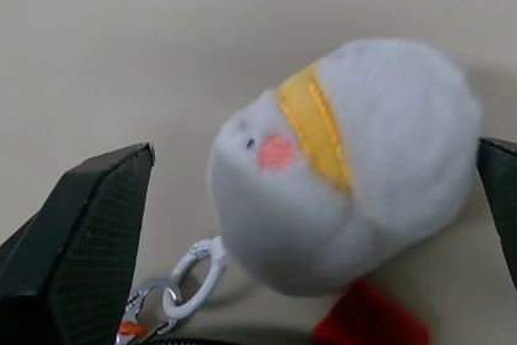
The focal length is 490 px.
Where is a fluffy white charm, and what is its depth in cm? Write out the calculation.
Location: (347, 165)
Edges: (223, 237), (471, 91)
Apparent size = sqrt((471 - 223)^2 + (237 - 91)^2) = 288 px
Real size ≈ 6.0 cm
Distance from the camera = focal length * real size / apparent size = 490 * 6.0 / 288 = 10.2 cm
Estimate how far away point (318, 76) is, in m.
0.101
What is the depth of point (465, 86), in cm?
10.0
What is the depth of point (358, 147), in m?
0.094
